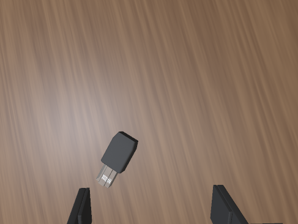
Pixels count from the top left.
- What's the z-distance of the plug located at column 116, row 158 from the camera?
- As far as I can tell, the plug located at column 116, row 158 is 16.4 centimeters from the camera.
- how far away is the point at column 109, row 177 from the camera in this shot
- The picture puts the point at column 109, row 177 at a depth of 16.8 centimeters.
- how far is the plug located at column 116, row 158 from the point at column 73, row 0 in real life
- distance from the point at column 73, row 0 to the plug located at column 116, row 158 is roughly 14.0 centimeters
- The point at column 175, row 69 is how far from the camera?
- The point at column 175, row 69 appears at a camera distance of 16.9 centimeters.
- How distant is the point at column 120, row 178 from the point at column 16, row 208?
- Measured point to point, the point at column 16, row 208 and the point at column 120, row 178 are 10.2 centimeters apart.
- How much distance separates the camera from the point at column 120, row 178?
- In this image, the depth of the point at column 120, row 178 is roughly 17.6 centimeters.
